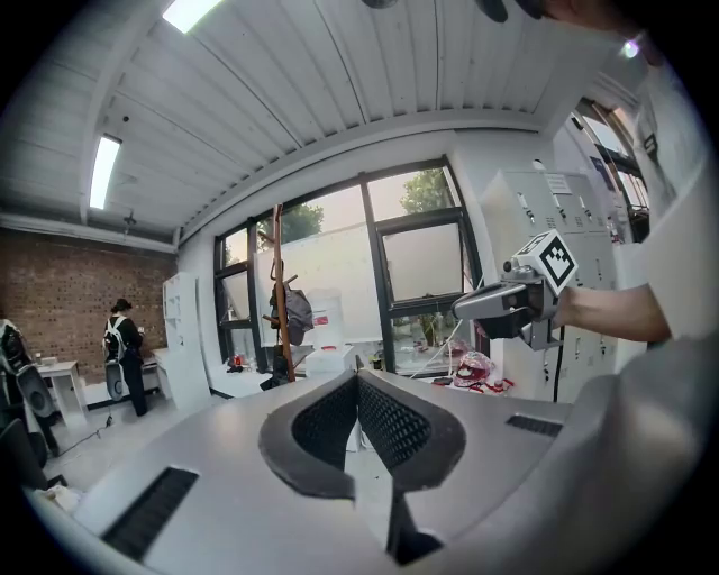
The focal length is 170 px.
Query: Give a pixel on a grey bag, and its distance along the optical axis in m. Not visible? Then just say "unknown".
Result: (x=296, y=310), 0.72 m
